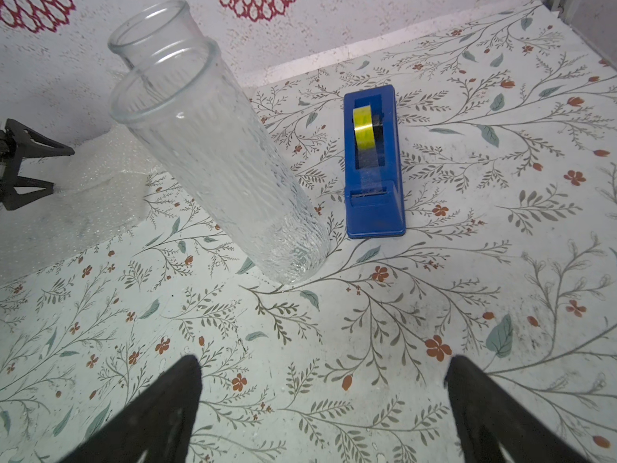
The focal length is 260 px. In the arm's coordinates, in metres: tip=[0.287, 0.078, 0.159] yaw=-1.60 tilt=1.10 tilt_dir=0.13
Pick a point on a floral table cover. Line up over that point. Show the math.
Floral table cover: pixel (541, 273)
Where the gripper would land: (380, 399)
Gap right in the image ≈ 0.146 m
Gap up in the image ≈ 0.084 m
Image right, in the arm's axes = (cos(yaw), sin(yaw)) = (cos(-1.60), sin(-1.60)) = (-0.029, -1.000)
Image up, in the arm's axes = (-sin(yaw), cos(yaw)) = (1.000, -0.029)
Move = gap right × image right + gap up × image up = 0.146 × (-0.029, -1.000) + 0.084 × (1.000, -0.029) = (0.080, -0.148) m
Target = tip + move = (0.287, 0.078) + (0.080, -0.148) = (0.367, -0.070) m
Length of the move = √(0.080² + (-0.148)²) = 0.168 m
Lined up before moving (within 0.02 m)? 0.168 ≥ 0.02, so no
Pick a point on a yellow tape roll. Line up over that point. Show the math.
Yellow tape roll: pixel (363, 114)
Where the gripper would land: (380, 399)
Gap right in the image ≈ 0.018 m, after correcting for the viewing angle (in raw pixels, the point is left of the landing spot)
Gap up in the image ≈ 0.223 m
Image right, in the arm's axes = (cos(yaw), sin(yaw)) = (cos(-1.60), sin(-1.60)) = (-0.029, -1.000)
Image up, in the arm's axes = (-sin(yaw), cos(yaw)) = (1.000, -0.029)
Move = gap right × image right + gap up × image up = 0.018 × (-0.029, -1.000) + 0.223 × (1.000, -0.029) = (0.222, -0.024) m
Target = tip + move = (0.287, 0.078) + (0.222, -0.024) = (0.509, 0.054) m
Length of the move = √(0.222² + (-0.024)²) = 0.223 m
Lined up before moving (within 0.02 m)? 0.223 ≥ 0.02, so no
